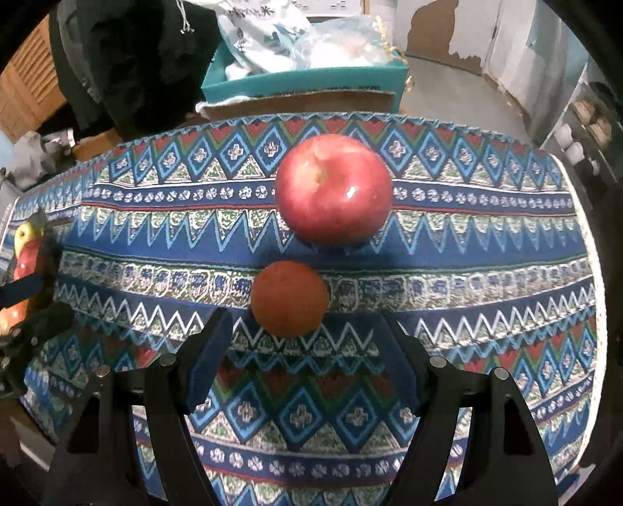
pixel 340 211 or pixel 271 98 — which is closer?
pixel 340 211

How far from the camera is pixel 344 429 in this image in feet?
0.403

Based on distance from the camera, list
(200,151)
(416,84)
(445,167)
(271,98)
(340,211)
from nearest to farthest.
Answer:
(340,211) < (445,167) < (200,151) < (271,98) < (416,84)

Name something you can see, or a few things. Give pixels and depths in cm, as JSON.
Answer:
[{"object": "small orange fruit", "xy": [289, 298], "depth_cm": 12.4}, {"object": "patterned tablecloth", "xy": [487, 249], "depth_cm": 15.7}, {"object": "red apple", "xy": [333, 189], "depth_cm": 12.1}]

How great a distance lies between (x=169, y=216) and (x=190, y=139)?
0.277 ft

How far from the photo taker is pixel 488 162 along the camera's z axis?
0.171m

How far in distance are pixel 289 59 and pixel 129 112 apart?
0.382m

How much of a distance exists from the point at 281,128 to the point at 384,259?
0.142m

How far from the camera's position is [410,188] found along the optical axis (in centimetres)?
17.9

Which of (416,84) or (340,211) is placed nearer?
(340,211)

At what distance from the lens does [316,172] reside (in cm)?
12.5

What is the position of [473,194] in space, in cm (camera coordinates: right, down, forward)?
(15.5, -5.2, 17.2)

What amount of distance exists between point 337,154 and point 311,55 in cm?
34.4

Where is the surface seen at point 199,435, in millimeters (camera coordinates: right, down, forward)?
(-72, 131, 122)

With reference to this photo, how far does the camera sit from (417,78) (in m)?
0.883

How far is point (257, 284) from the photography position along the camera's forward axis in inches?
5.18

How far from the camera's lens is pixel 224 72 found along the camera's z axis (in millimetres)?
385

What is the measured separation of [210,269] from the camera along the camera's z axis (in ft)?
0.566
